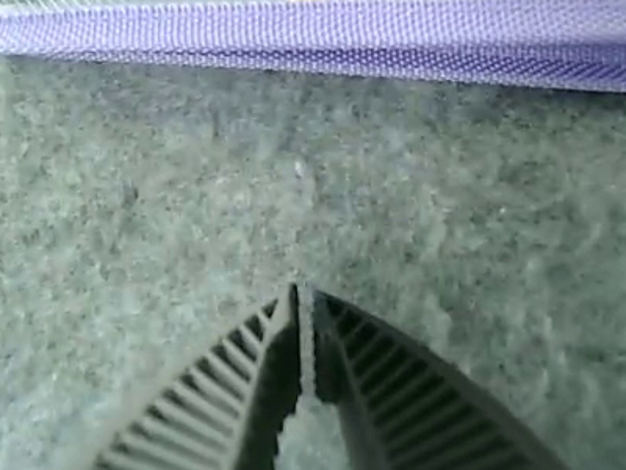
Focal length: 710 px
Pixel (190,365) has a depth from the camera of 111 millimeters.
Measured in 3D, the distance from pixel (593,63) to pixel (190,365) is 101 millimeters.
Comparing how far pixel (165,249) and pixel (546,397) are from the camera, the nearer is pixel (546,397).
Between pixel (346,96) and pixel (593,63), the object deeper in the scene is pixel (346,96).
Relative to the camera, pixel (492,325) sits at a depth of 150 millimeters.
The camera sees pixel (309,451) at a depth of 152 millimeters.
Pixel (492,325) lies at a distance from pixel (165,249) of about 76 millimeters.
